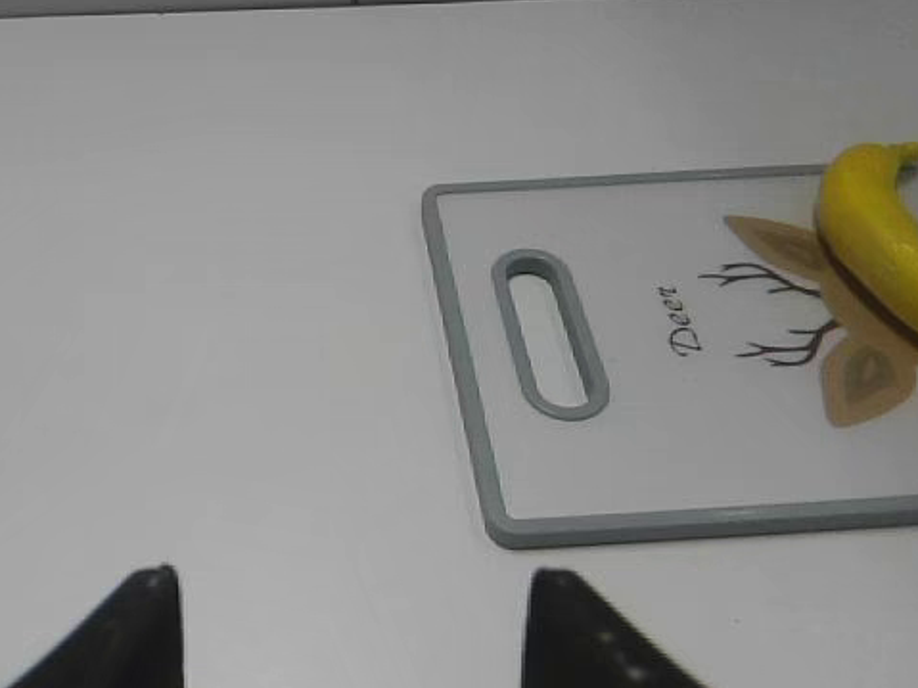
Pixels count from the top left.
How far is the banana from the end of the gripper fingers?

43.0 cm.

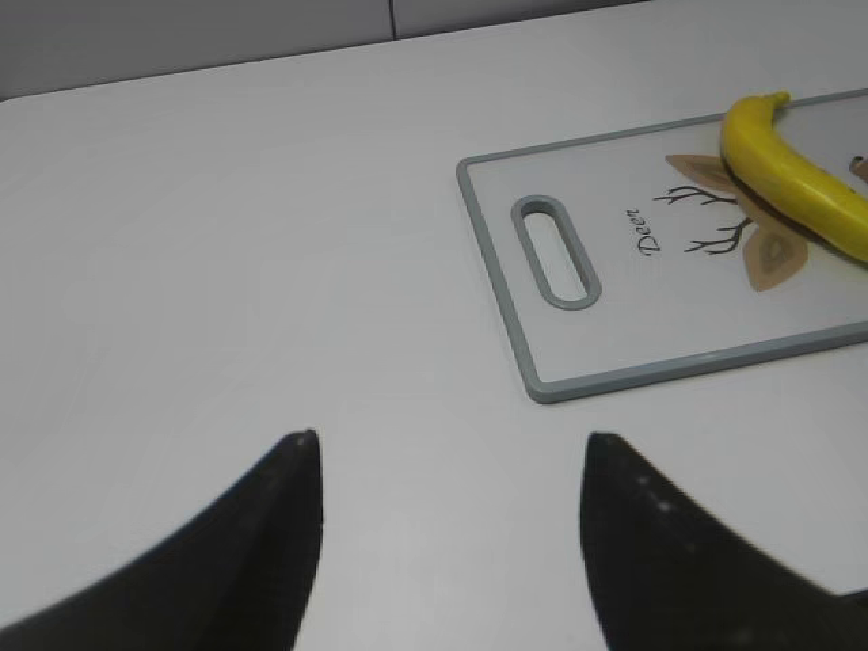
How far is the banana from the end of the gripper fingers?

41.6 cm.

